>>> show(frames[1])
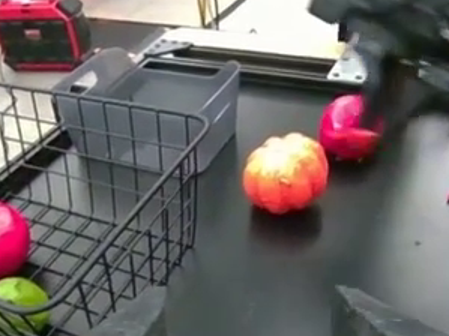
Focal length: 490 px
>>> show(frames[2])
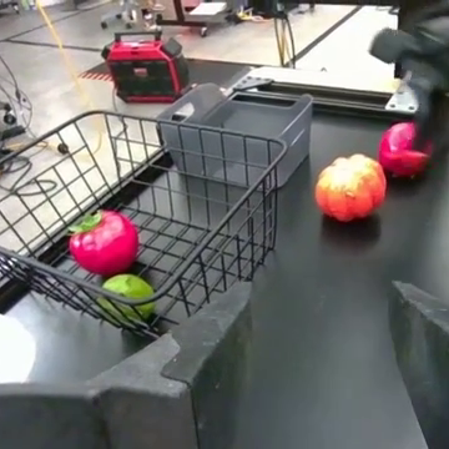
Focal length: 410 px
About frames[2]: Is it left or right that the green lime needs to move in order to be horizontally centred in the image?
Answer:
right
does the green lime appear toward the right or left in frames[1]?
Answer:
left
